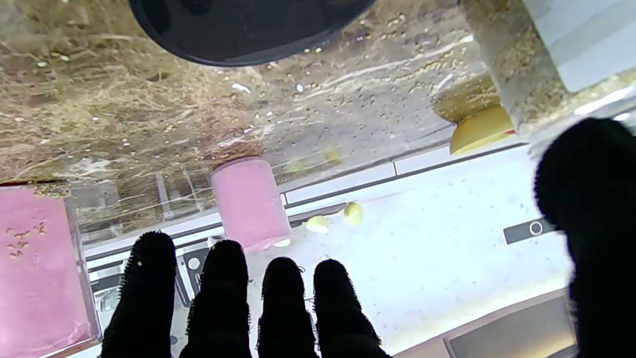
As far as I can tell, the lid located at (254,8) is 11.3 centimeters from the camera.
The scene depth at the pink container located at (20,274) is 18.7 centimeters.
The camera sees the jar located at (563,41) at a depth of 13.5 centimeters.
